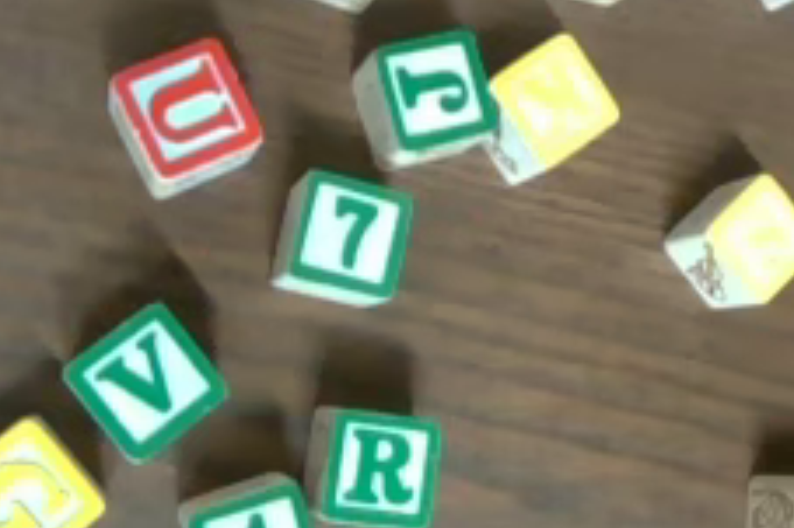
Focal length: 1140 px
[request] Switching this landscape shot to portrait by rotating it 90 degrees to the left, is the yellow block at (764,243) above or below the yellow cube at (554,106)?
(A) below (B) above
[reply] B
[request] Suppose the yellow cube at (554,106) gets towed away from the yellow block at (764,243). Which side of the yellow cube at (554,106) is at the back, left or right?
(A) left (B) right
[reply] B
